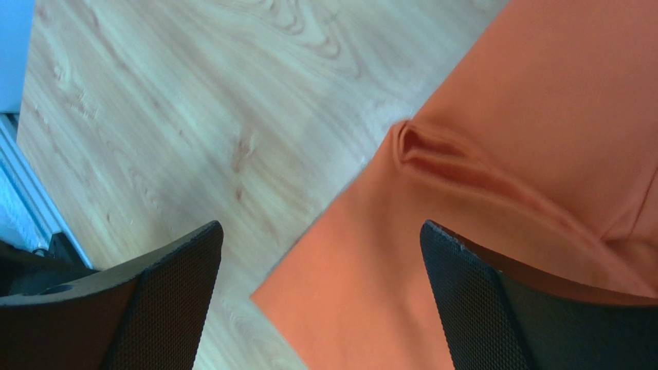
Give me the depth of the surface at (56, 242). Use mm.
Somewhere near 419 millimetres.
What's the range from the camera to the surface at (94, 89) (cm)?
I'd estimate 32.8 centimetres.
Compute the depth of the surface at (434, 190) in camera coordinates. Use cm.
Maybe 17.4 centimetres.
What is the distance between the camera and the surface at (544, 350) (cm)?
The depth is 6.5 centimetres.
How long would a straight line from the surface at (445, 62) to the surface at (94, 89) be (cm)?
33.6 centimetres
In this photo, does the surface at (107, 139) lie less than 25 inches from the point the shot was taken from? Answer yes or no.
Yes.
